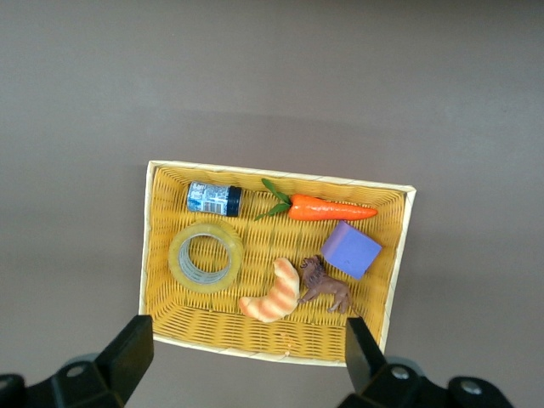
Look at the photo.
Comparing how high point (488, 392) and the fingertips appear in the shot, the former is lower.
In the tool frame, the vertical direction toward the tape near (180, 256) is down.
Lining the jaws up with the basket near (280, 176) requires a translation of 0.022 meters to the right and 0.067 meters up.
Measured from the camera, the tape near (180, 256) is 0.468 meters away.
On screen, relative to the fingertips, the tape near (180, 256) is higher.
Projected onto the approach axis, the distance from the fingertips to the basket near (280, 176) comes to 0.245 meters.
